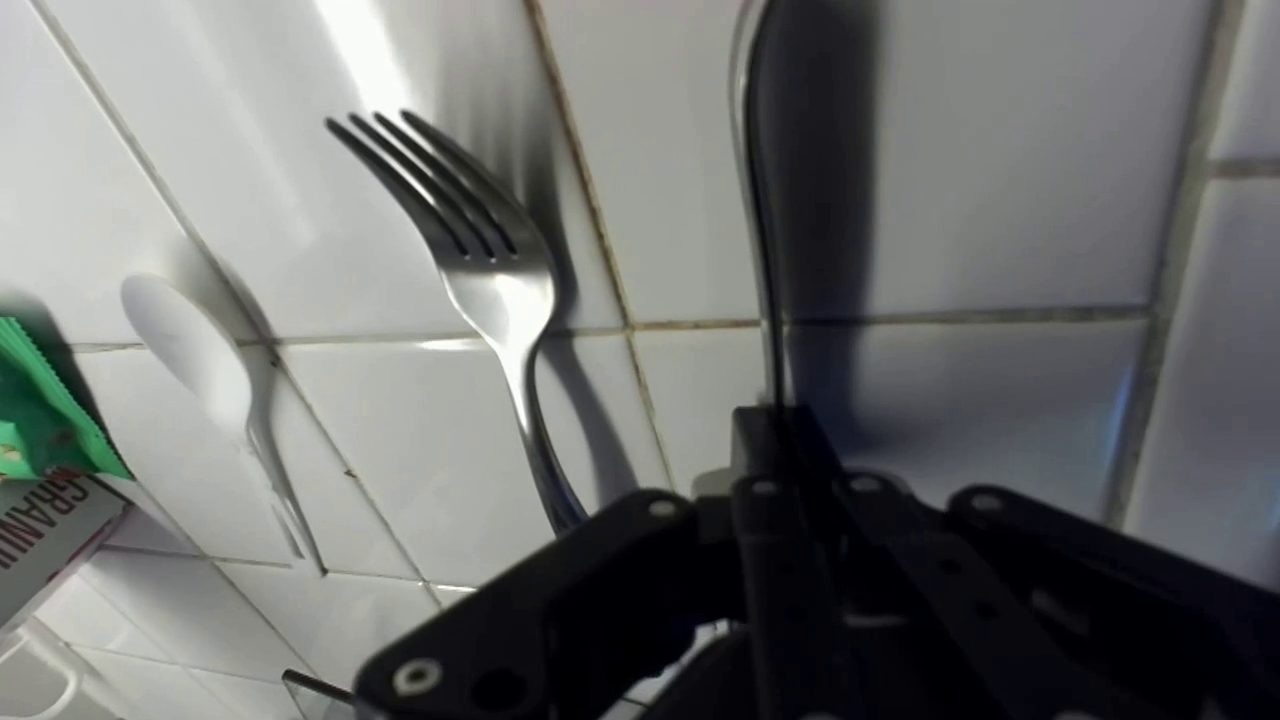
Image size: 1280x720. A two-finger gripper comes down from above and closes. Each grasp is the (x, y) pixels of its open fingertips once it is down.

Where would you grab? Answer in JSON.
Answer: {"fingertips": [[120, 345], [326, 381]]}

